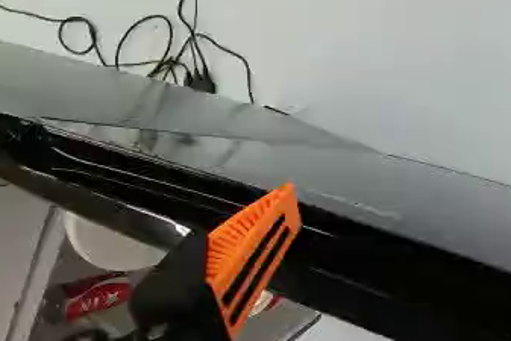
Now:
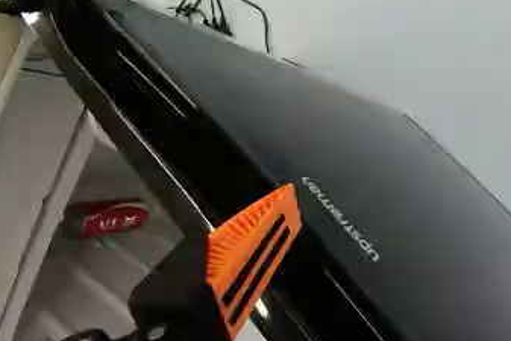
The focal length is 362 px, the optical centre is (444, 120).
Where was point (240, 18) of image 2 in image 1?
[222, 68]
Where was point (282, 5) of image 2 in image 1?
[263, 50]
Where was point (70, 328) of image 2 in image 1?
out of view
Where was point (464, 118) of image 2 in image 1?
[451, 154]
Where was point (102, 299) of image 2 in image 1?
out of view
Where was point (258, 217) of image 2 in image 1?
on the gripper
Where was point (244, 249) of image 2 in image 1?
on the gripper
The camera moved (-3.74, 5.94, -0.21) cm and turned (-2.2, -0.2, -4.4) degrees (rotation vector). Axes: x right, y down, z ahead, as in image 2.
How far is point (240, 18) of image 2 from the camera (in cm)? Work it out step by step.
In image 1: (222, 68)
Lens distortion: small
Corrected for the turn = (222, 68) rotated by (2.2, 0.2, 4.4) degrees = (227, 37)
Shift in y = 37 - 18 = 19 px
Pixels from centre = 37 - 120 = -83 px
Depth = (focal length * move down - pixels from centre * move ahead) / shift = (362 * 5.94 - (-83) * (-0.21)) / 19 = (2150.28 - 17.43) / 19 = 2132.85 / 19 = 112.3 cm
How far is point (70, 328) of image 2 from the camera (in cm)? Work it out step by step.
In image 1: out of view, so can't triangulate
Depth by eye ≈ 46.1 cm
